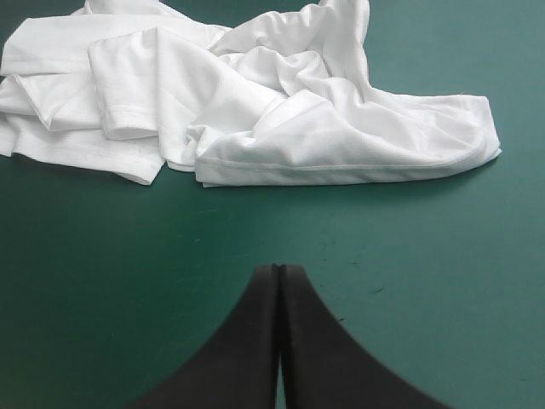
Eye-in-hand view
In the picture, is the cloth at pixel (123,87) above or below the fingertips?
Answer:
above
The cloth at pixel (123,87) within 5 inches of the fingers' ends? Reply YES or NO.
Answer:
NO
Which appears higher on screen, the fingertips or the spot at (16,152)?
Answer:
the spot at (16,152)
